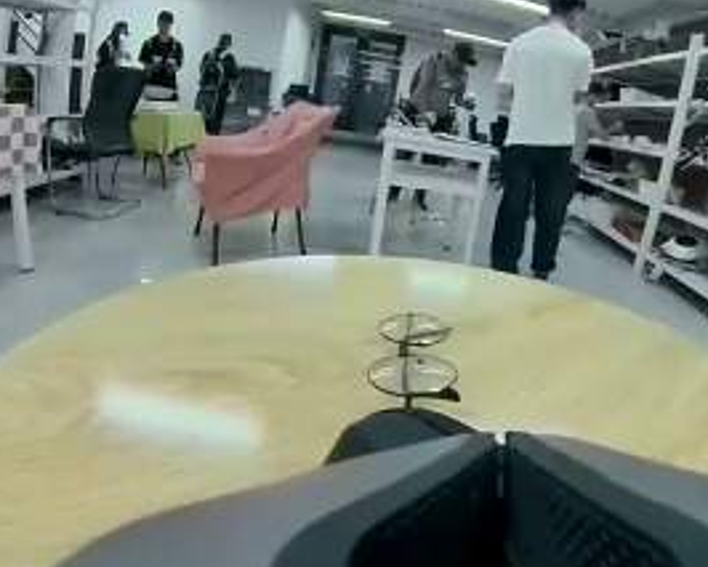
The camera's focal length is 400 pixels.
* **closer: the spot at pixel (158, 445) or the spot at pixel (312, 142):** The spot at pixel (158, 445)
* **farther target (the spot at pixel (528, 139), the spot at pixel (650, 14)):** The spot at pixel (650, 14)
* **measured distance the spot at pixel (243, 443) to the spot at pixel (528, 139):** 6.7 feet
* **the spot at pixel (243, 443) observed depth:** 0.7 feet
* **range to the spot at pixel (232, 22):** 17.8 feet
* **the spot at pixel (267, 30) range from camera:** 17.8 feet
